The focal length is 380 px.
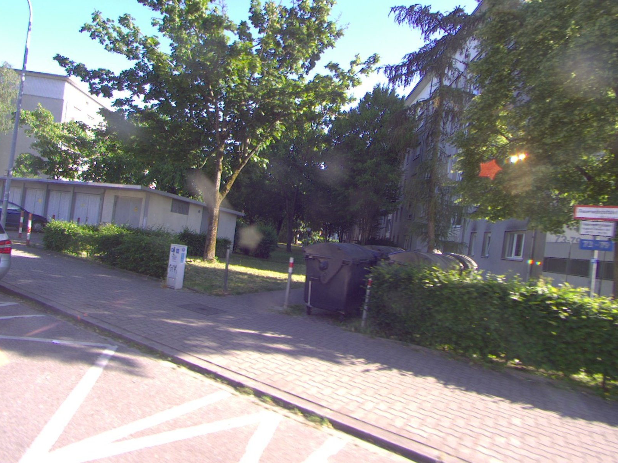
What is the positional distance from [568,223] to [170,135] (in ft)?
38.7

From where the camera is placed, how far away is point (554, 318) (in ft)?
16.8

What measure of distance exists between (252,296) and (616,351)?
6.44m

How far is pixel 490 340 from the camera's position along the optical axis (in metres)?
5.56

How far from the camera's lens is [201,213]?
1954 centimetres

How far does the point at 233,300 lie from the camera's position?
801 centimetres

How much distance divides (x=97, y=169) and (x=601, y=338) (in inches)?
1452

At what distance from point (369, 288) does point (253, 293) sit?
11.9 feet

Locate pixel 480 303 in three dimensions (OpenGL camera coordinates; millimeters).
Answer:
(2493, -1024, -5654)

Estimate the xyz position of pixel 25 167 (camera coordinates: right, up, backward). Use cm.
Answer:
(-2489, 544, -3258)

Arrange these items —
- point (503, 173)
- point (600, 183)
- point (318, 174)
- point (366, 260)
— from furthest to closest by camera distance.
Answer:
point (318, 174), point (503, 173), point (600, 183), point (366, 260)

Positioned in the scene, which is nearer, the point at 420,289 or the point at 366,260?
the point at 420,289

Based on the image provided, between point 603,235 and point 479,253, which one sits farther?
point 479,253

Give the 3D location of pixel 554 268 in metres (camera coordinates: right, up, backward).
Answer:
(9.56, -1.40, -15.26)

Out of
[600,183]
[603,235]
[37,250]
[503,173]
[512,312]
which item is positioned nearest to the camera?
[512,312]

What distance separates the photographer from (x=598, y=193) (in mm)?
8599

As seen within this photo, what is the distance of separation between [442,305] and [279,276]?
26.4 ft

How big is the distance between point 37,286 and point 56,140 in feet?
110

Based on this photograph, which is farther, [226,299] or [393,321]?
[226,299]

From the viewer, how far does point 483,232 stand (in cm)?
2064

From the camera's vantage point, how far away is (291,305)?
314 inches

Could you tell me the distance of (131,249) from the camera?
967 centimetres

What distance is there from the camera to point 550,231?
7904 mm
